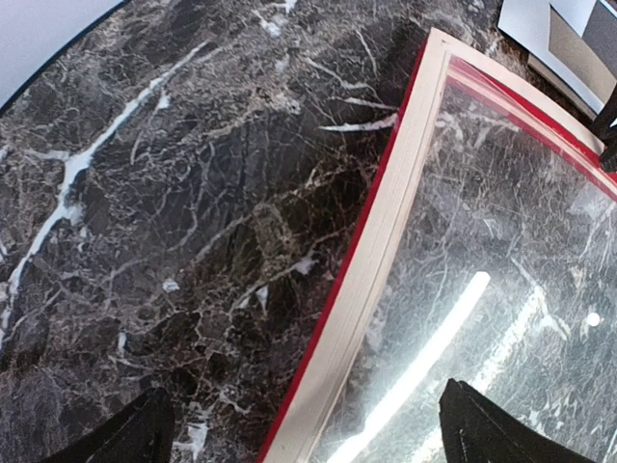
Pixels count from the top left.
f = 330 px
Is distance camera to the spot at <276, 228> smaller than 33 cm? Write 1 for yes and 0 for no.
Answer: 1
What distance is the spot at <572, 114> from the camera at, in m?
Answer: Roughly 0.185 m.
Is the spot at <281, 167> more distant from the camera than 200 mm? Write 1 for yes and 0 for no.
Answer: 0
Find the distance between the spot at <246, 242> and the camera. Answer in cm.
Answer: Roughly 14.6 cm.
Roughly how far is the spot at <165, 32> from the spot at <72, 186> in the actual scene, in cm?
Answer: Roughly 10.7 cm.
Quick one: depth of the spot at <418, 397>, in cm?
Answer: Roughly 13.8 cm.
